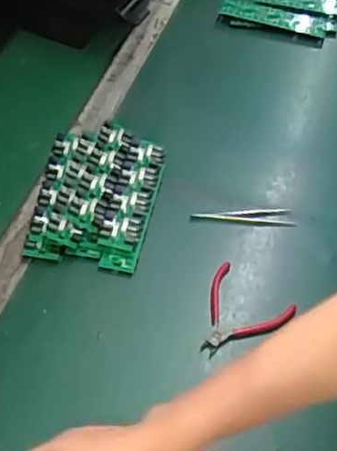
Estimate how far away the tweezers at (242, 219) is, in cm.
79.7
